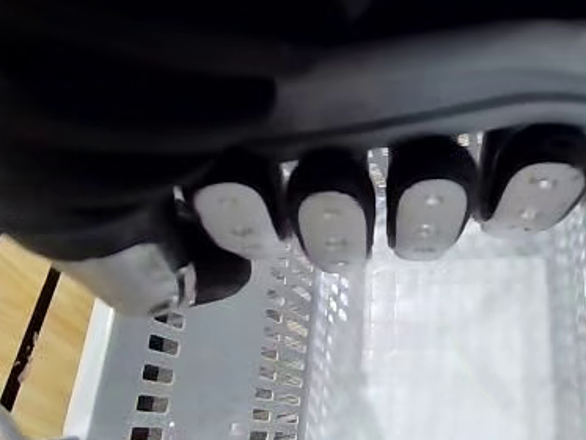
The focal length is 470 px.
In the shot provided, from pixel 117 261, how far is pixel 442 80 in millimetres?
61

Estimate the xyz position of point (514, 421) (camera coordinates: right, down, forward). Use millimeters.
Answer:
(154, 140, 303)

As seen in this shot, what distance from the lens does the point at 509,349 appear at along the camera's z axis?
0.324 m

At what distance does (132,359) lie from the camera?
0.206m

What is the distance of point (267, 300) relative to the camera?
316mm

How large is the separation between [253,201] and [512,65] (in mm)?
45

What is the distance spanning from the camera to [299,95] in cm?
7.3

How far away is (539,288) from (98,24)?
0.352 m

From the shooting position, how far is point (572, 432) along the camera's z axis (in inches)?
11.28

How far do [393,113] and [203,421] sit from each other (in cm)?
21.9

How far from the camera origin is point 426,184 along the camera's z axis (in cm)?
7.8

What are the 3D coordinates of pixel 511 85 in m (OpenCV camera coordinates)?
(0.031, -0.019, 0.067)

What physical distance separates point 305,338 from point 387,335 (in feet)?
0.212

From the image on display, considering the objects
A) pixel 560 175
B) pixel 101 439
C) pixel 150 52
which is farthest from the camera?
pixel 101 439

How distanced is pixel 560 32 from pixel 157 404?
21.2cm

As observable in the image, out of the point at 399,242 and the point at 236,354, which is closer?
the point at 399,242

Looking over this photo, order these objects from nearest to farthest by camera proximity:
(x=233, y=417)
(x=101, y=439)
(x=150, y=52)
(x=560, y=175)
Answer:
(x=150, y=52), (x=560, y=175), (x=101, y=439), (x=233, y=417)

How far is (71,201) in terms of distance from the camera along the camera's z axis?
0.067 meters

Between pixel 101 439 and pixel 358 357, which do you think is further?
pixel 358 357

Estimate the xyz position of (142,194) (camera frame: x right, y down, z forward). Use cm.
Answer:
(-2.1, -0.3, 7.0)

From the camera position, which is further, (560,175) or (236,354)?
(236,354)

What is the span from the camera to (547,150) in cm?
7.3

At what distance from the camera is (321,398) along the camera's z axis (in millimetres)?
357
